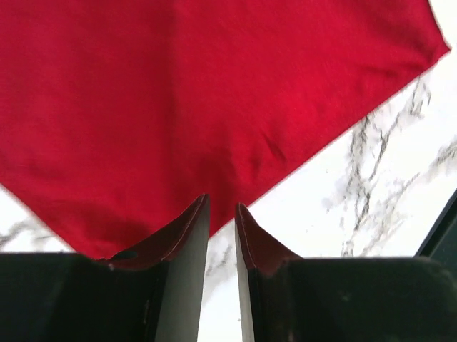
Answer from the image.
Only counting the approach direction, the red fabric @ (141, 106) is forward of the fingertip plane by 4.4 cm.
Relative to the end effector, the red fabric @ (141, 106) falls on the left.
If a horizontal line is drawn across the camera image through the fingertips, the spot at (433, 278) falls below it.
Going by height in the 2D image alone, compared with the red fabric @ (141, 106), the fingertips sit lower.
